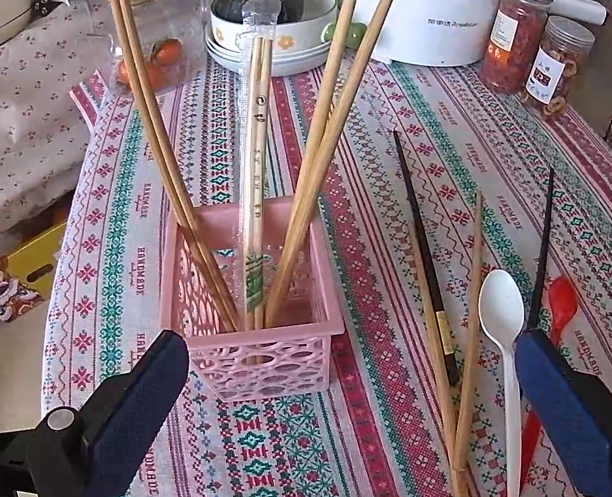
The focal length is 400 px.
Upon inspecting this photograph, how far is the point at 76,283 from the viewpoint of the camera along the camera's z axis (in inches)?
11.23

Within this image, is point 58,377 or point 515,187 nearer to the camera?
point 58,377

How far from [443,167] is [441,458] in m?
0.255

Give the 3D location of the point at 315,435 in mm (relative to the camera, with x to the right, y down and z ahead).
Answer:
(3, 113, 225)

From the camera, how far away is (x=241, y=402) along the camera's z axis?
0.788ft

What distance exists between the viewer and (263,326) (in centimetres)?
21.9

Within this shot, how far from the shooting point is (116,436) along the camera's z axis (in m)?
0.074

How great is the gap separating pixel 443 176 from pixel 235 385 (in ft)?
0.841

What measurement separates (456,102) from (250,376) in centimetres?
37.2

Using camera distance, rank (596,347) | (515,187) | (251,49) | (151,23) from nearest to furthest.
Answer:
1. (251,49)
2. (596,347)
3. (515,187)
4. (151,23)

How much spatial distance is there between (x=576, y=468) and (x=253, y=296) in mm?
170

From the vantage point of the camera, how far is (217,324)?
9.93 inches

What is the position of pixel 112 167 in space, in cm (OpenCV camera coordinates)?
(-19.2, -7.5, 35.7)

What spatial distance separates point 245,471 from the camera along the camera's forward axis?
0.696 feet

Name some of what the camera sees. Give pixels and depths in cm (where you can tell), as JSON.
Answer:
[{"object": "red spoon", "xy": [559, 302], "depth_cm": 25.8}, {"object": "pink perforated basket", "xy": [258, 319]}, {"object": "white spoon", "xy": [503, 319], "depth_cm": 25.6}]

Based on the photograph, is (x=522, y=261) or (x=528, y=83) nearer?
(x=522, y=261)

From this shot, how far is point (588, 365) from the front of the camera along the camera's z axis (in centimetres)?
23.3

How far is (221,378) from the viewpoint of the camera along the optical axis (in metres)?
0.201
